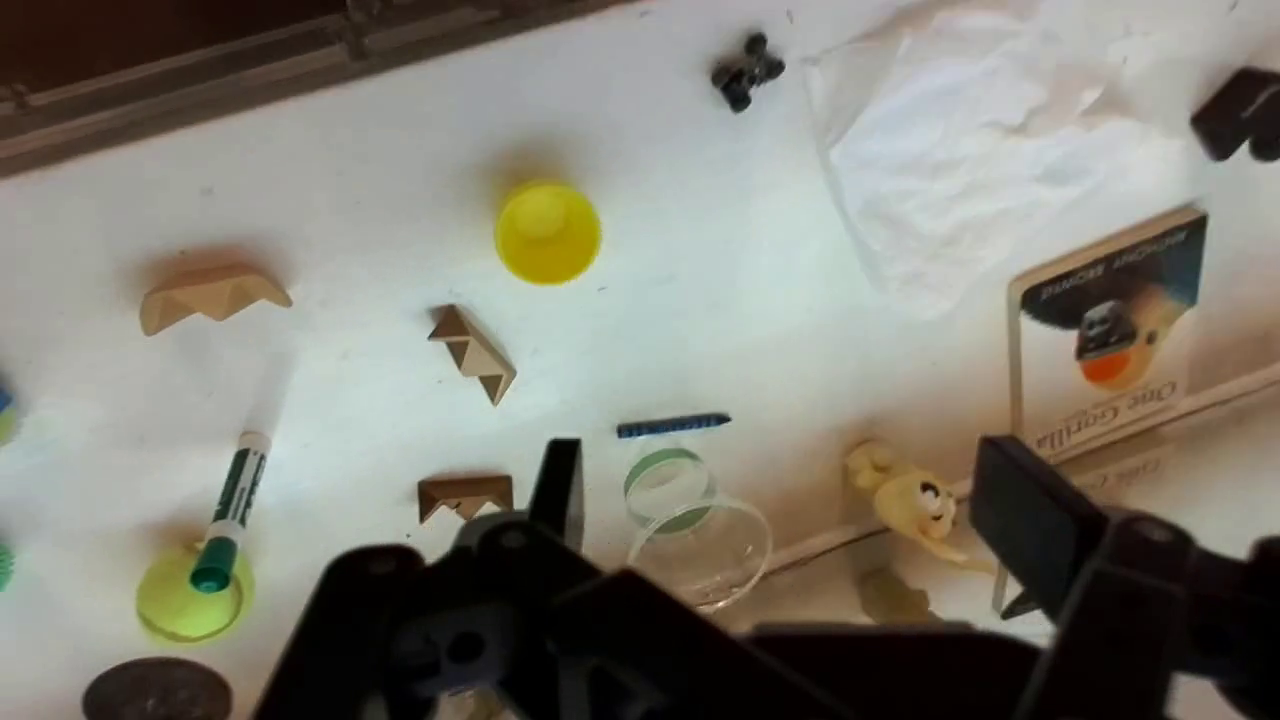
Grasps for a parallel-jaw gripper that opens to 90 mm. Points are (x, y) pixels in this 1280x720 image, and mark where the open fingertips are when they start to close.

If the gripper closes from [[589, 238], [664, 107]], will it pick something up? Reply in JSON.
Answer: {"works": false, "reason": "finger_hits_object"}

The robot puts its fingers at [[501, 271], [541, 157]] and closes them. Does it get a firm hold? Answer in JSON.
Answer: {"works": true}

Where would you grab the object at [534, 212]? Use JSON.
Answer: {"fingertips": [[478, 248], [607, 199]]}

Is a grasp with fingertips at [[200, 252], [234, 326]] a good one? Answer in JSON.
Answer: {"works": true}

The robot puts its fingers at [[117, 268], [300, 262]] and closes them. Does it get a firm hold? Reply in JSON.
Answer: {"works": false, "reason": "slips"}

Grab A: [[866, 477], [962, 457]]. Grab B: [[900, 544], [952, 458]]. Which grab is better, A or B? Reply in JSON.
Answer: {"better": "B", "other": "slips"}

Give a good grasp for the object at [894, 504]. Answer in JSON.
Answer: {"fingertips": [[887, 536], [945, 461]]}

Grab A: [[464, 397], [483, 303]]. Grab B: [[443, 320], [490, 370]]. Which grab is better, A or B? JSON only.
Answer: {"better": "A", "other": "finger_hits_object"}

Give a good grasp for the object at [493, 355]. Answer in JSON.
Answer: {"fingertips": [[447, 374], [504, 334]]}

